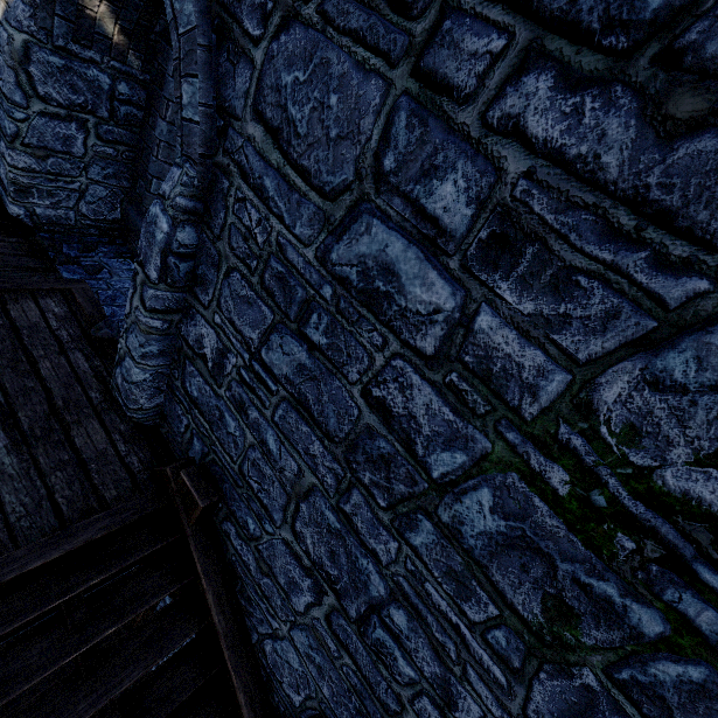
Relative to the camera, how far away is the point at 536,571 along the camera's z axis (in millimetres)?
1666

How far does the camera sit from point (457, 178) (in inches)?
62.2

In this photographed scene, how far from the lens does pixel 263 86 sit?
2.14 meters

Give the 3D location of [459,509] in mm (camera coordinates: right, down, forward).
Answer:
(501, 753, 1850)

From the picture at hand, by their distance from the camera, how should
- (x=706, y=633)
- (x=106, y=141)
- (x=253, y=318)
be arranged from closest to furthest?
(x=706, y=633) < (x=253, y=318) < (x=106, y=141)

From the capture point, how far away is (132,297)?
9.99ft

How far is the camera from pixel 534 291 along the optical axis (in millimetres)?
1476

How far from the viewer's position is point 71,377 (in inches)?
147

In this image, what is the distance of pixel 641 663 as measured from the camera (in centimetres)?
147

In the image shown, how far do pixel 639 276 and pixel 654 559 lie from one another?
41.3 inches

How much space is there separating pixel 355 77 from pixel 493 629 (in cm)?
277

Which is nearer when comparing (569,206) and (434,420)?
(569,206)

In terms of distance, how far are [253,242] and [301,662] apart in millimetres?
3247

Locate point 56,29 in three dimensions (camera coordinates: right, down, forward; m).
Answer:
(-3.02, -3.28, 3.78)

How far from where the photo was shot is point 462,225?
5.25 feet

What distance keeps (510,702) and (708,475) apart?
1.53 m

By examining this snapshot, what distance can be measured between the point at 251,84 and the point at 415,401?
2041 mm

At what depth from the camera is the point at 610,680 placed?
1.55 m

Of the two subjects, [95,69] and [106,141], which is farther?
[106,141]

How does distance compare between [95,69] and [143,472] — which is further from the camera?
[95,69]

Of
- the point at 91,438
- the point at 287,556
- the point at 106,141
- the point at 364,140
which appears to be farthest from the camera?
the point at 106,141

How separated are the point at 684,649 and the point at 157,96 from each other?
21.0 ft

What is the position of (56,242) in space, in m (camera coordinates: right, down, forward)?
(-3.95, -1.52, 4.91)
